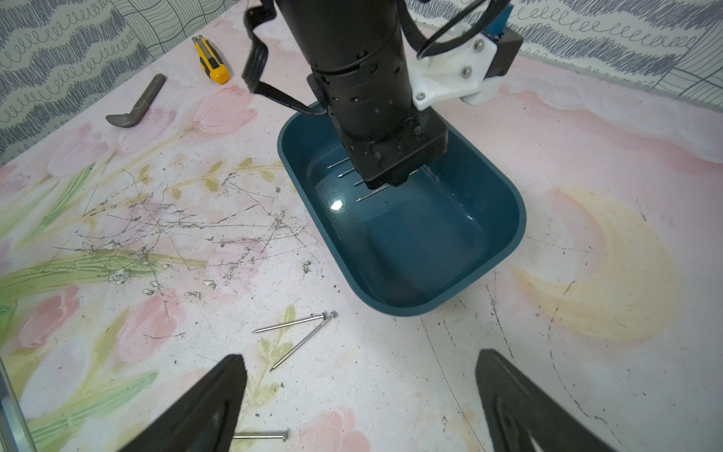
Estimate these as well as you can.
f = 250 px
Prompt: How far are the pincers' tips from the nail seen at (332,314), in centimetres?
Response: Approximately 16.4 cm

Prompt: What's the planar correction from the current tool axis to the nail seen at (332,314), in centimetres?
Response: Left by 2.7 cm, then down by 10.3 cm

